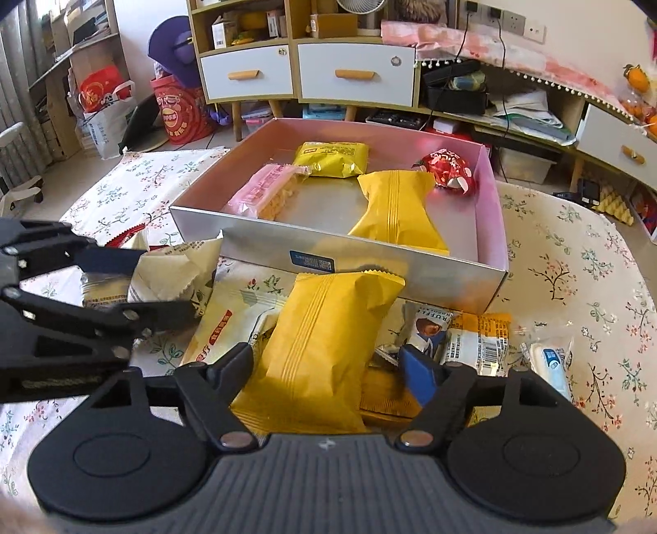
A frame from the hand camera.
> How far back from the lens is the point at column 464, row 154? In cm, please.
approximately 28.2 cm
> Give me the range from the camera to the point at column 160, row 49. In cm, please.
approximately 78.6 cm
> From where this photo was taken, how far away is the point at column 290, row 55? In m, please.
approximately 0.758 m
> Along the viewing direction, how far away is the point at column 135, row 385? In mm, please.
approximately 69 mm
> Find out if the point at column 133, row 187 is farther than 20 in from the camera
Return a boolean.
false
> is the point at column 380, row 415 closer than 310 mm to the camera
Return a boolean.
true
